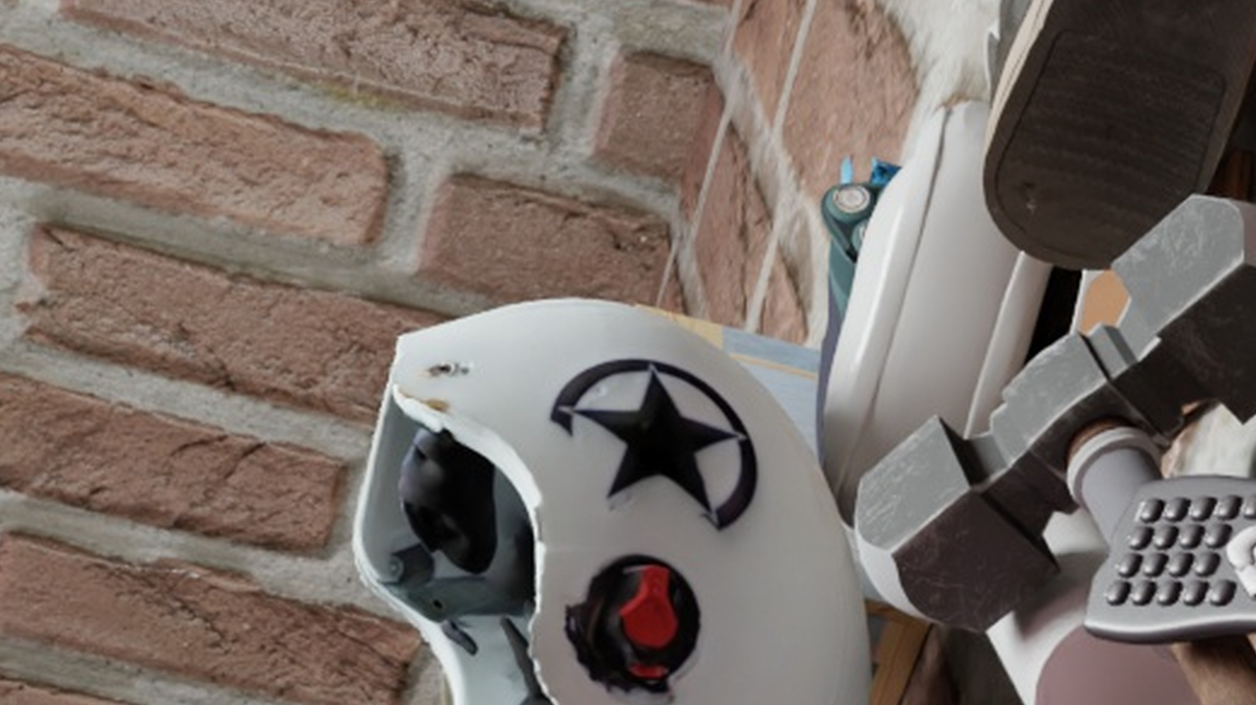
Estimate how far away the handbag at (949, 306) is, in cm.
93.3
